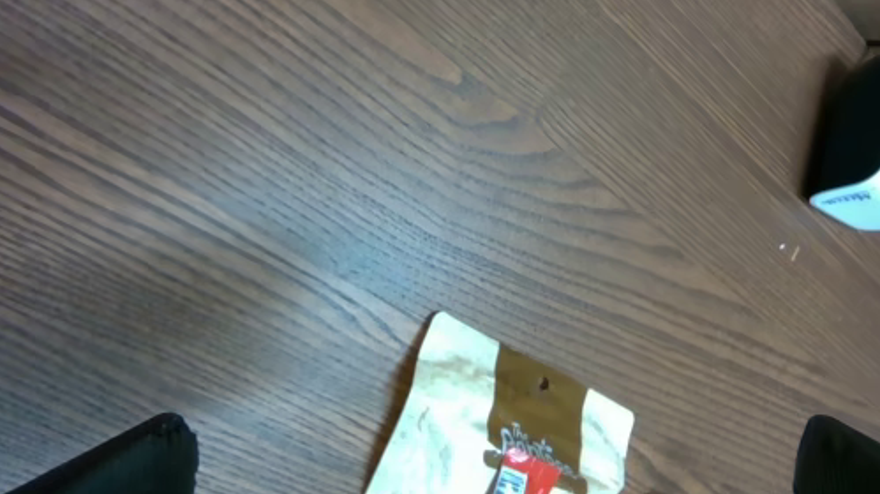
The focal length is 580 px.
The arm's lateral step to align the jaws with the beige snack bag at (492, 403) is 0.1 in right.
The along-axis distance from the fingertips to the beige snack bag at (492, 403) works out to 6.0 in.
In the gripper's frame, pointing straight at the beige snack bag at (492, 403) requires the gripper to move down.
